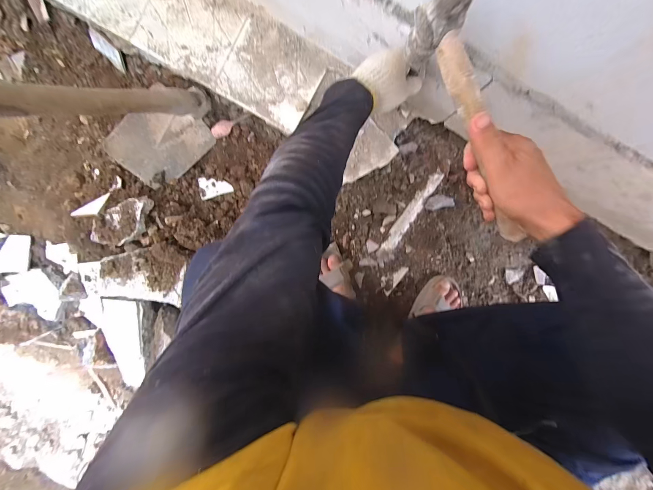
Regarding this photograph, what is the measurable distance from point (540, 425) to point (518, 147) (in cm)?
35.5

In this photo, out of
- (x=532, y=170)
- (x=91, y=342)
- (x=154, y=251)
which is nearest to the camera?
(x=532, y=170)

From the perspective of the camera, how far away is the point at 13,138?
0.730 meters

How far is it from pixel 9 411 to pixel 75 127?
2.664 ft

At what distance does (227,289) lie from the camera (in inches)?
7.75

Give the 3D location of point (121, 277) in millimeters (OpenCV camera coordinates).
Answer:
(-470, 75, 646)

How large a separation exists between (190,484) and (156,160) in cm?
75.0

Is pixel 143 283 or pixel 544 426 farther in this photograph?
pixel 143 283

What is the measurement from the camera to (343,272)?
66.8 cm

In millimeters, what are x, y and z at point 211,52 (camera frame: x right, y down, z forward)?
(-245, -411, 602)

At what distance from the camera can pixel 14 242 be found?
0.710m

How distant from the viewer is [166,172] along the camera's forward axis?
70.0 centimetres

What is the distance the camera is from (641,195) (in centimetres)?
46.9

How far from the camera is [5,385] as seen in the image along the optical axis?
80.1 cm

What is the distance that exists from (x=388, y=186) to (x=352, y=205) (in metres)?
0.102

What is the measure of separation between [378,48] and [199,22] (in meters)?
0.395

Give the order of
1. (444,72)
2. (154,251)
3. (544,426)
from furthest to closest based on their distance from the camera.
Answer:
(154,251) > (544,426) > (444,72)

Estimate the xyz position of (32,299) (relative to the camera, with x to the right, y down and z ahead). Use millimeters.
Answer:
(-787, 146, 756)

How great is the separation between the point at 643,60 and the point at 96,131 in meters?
1.004

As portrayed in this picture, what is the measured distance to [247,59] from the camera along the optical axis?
60.2 cm

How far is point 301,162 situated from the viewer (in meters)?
0.282

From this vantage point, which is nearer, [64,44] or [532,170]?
[532,170]

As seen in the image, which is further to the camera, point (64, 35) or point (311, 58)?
point (64, 35)
